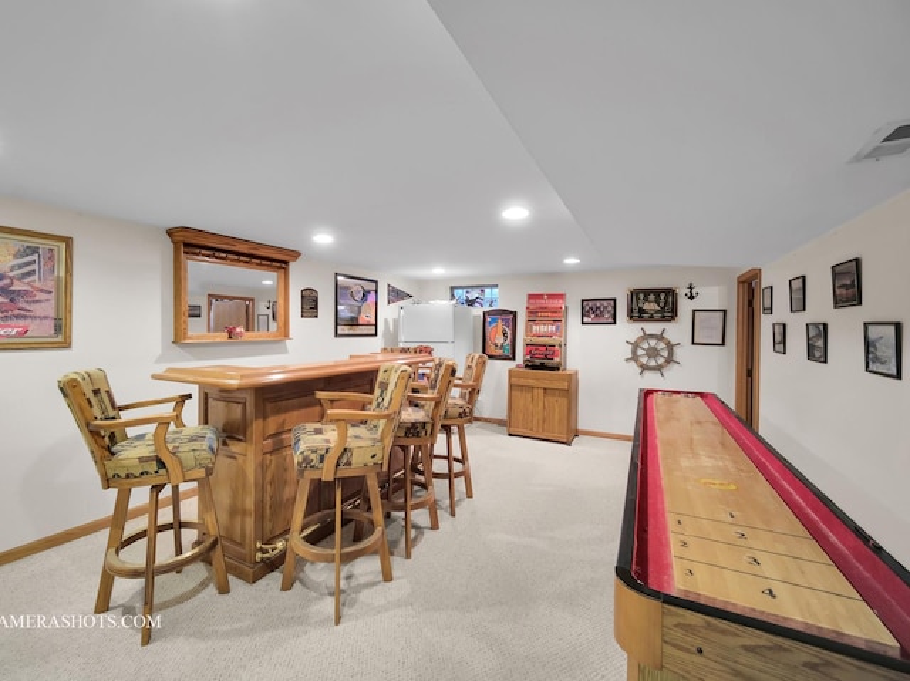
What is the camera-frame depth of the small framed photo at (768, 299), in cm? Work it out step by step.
Opposite edges: (767, 285), (767, 314)
Physical span parallel to the image plane: about 25.4 cm
Span in pixels = 314 - 285 = 29 px
Focal length: about 390 px
Distance = focal length * physical span / span in pixels = 390 * 25.4 / 29 = 341.6 cm
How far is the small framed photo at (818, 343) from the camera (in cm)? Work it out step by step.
Opposite edges: (816, 322), (816, 362)
Physical span parallel to the image plane: about 24.4 cm
Span in pixels = 362 - 322 = 40 px
Distance = focal length * physical span / span in pixels = 390 * 24.4 / 40 = 237.9 cm
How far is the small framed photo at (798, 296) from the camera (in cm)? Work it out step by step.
Opposite edges: (797, 276), (797, 312)
Physical span parallel to the image plane: about 25.0 cm
Span in pixels = 312 - 276 = 36 px
Distance = focal length * physical span / span in pixels = 390 * 25.0 / 36 = 270.8 cm
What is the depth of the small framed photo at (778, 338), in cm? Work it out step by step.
Opposite edges: (779, 322), (779, 354)
Physical span parallel to the image plane: about 24.7 cm
Span in pixels = 354 - 322 = 32 px
Distance = focal length * physical span / span in pixels = 390 * 24.7 / 32 = 301.0 cm
